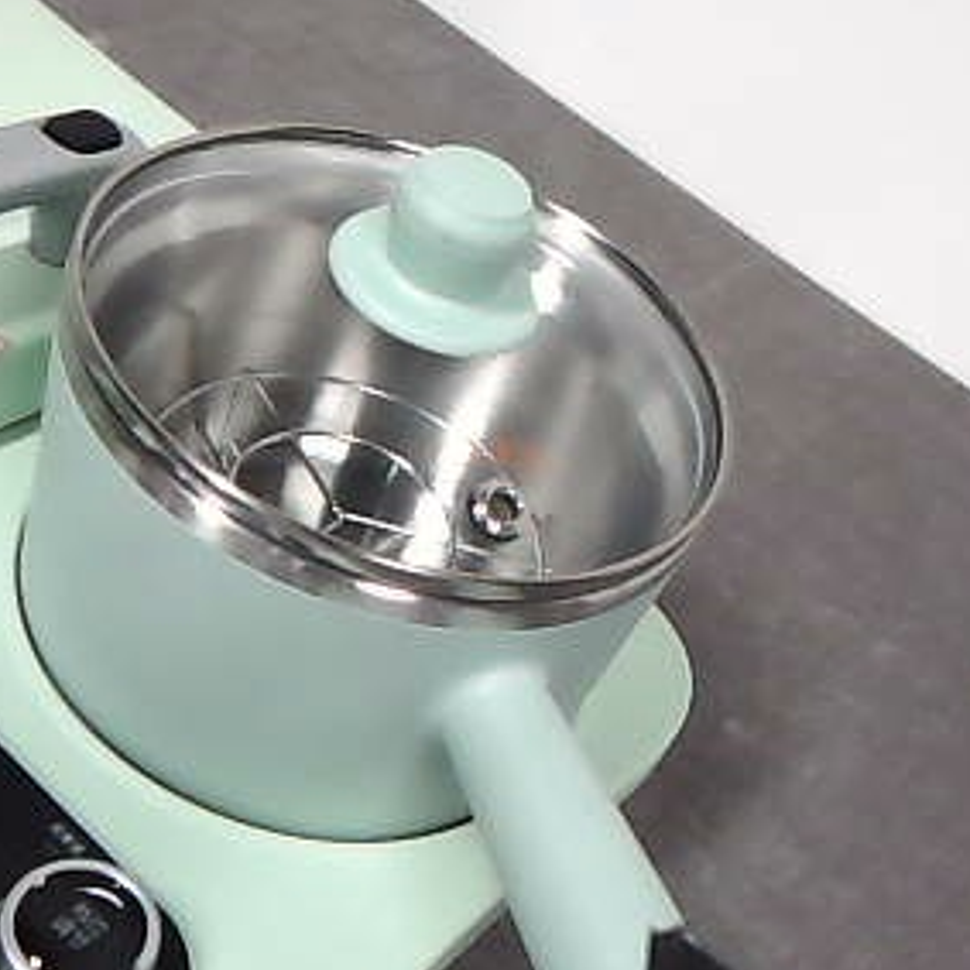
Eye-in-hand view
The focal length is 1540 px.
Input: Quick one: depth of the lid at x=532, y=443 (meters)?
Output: 0.394 metres
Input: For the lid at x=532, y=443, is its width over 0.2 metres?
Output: no
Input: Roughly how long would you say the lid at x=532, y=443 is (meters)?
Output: 0.154 metres
